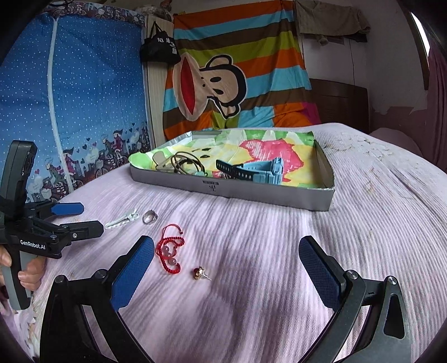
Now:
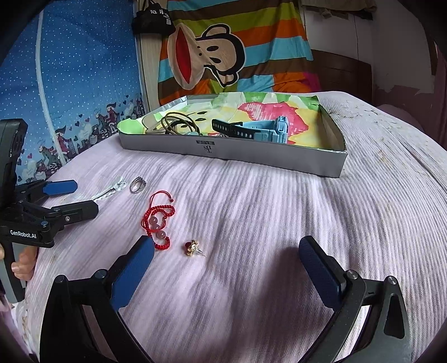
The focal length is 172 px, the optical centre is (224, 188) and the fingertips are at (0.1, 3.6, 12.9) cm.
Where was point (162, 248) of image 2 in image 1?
[173, 272]
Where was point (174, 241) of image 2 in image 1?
[183, 266]
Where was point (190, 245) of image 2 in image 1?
[198, 270]
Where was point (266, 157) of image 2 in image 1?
[263, 196]
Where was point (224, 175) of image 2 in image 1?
[227, 212]
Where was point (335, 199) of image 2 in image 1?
[322, 230]
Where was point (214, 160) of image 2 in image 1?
[218, 198]
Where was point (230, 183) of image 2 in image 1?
[232, 219]
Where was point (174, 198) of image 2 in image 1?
[183, 230]
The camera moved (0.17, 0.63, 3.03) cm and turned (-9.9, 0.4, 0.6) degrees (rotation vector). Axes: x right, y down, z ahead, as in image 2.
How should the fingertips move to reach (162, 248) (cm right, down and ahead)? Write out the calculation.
Match in image 1: (173, 272)
Lens distortion: large, but it mostly cancels out here
With the camera's turn undone = (173, 272) rotated by (9.9, -0.4, -0.6) degrees = (176, 238)
Parallax in x = 176 - 162 = 14 px
Pixels from centre = 176 - 224 = -48 px
Depth = (focal length * move right - pixels from centre * move ahead) / parallax = (172 * 0.17 - (-48) * 3.03) / 14 = (29.24 - (-145.44)) / 14 = 174.68 / 14 = 12.5 cm
Right of the camera ≈ -4.9 cm
Down from the camera ≈ 4.8 cm
From the fingertips = (right, down, depth) - fingertips = (-4.9, 4.8, 12.5) - (0.1, 3.6, 12.9) = (-5.0, 1.2, -0.4) cm
Is that point where the fingertips would close? no
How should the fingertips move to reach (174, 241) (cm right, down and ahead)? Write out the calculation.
Match in image 1: (183, 266)
Lens distortion: too large to triangulate
Depth ≈ 13.2 cm
Right of the camera ≈ -4.1 cm
Down from the camera ≈ 4.3 cm
From the fingertips = (right, down, depth) - fingertips = (-4.1, 4.3, 13.2) - (0.1, 3.6, 12.9) = (-4.2, 0.7, 0.3) cm
Is that point where the fingertips would close? maybe
